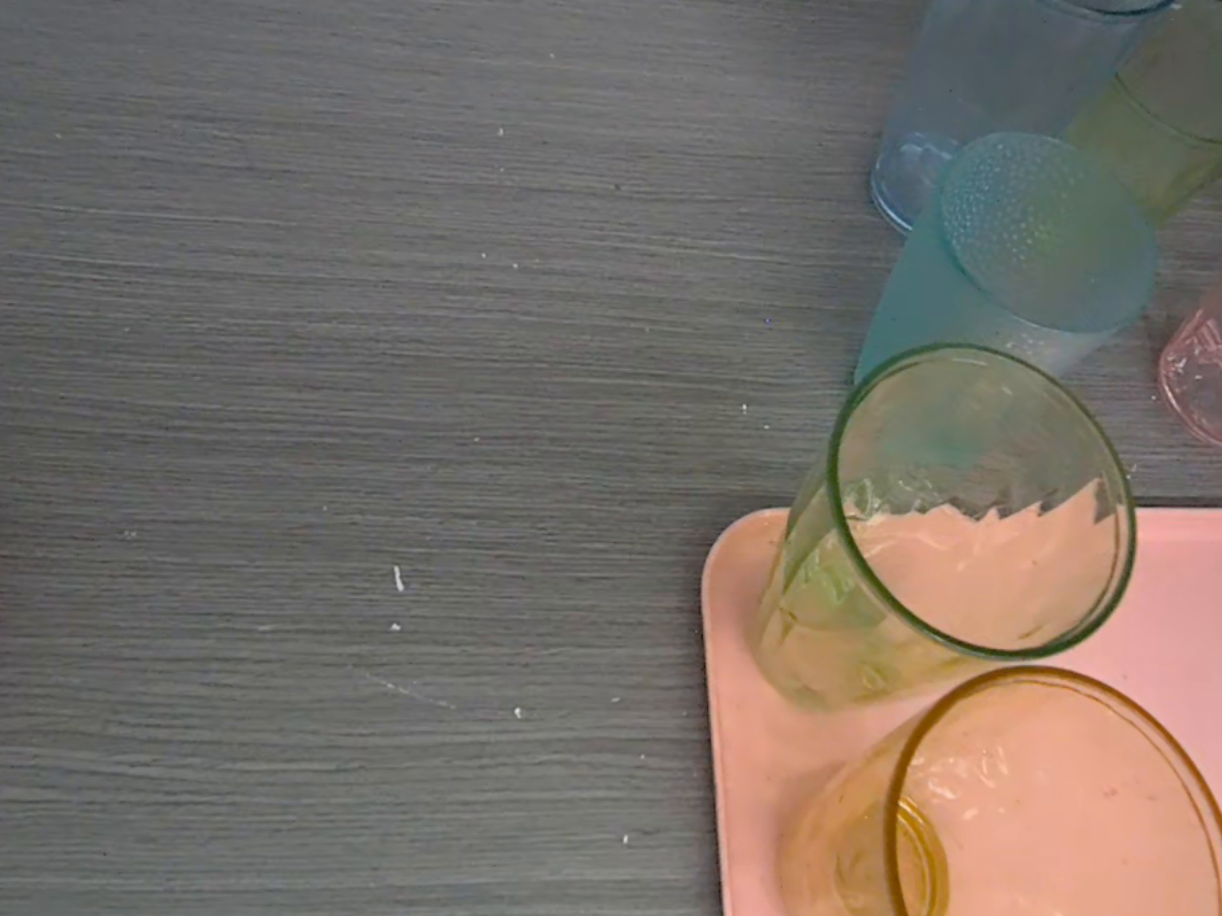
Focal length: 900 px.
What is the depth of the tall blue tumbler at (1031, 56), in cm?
34.6
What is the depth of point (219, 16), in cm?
44.8
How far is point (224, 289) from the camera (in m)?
0.390
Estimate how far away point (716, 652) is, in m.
0.353
